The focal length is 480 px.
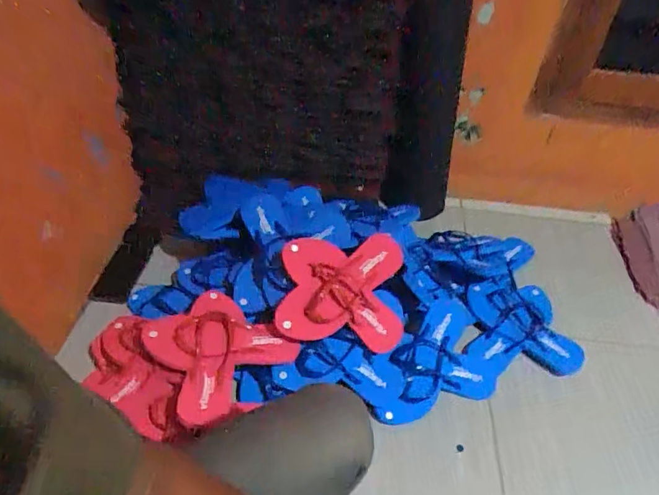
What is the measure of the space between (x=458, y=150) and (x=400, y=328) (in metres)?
0.606

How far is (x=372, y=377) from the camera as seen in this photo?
814 millimetres

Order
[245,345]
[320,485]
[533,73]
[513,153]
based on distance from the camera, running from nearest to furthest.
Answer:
1. [320,485]
2. [245,345]
3. [533,73]
4. [513,153]

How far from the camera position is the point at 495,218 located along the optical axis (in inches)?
50.80

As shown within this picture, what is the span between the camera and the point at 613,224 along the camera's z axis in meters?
1.295

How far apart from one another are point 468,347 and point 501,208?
0.518 m

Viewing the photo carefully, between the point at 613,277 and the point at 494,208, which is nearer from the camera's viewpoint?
the point at 494,208

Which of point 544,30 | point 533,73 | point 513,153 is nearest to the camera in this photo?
point 544,30

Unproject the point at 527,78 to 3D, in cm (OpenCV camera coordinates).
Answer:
(42.2, -36.2, 101.6)

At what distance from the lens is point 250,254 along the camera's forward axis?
879 millimetres

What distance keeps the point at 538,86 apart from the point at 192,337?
2.902 feet

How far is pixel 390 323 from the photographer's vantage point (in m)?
0.831

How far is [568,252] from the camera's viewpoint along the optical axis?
1494 mm

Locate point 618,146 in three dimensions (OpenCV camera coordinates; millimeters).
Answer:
(726, -254, 1195)

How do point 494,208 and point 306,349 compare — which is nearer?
point 306,349

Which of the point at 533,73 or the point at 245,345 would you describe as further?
the point at 533,73

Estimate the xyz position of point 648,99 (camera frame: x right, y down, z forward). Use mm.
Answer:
(709, -328, 1057)

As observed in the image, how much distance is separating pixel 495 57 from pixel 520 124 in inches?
10.16

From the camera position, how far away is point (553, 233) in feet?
4.438

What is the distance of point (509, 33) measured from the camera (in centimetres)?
85.9

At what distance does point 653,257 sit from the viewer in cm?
130.9

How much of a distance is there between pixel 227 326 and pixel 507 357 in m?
0.535

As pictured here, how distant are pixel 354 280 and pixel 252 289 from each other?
208 millimetres
